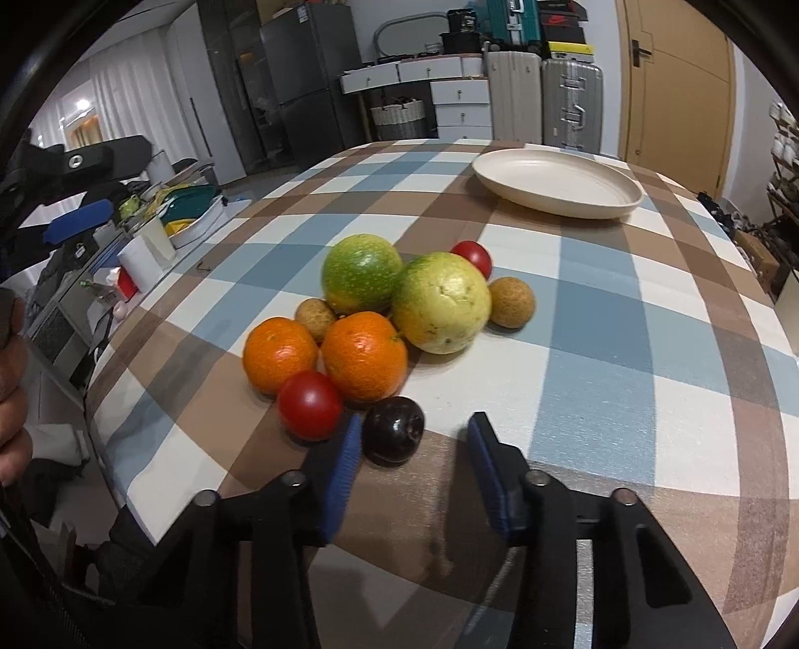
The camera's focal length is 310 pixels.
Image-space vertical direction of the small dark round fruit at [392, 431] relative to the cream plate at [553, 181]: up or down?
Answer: down
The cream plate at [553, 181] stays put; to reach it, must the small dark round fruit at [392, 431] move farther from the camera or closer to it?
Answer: farther
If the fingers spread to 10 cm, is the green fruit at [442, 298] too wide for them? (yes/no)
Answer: No
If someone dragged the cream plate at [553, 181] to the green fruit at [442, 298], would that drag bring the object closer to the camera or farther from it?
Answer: closer
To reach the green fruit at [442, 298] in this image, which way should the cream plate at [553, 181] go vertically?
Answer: down
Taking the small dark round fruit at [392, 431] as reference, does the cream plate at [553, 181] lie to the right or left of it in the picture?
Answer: right
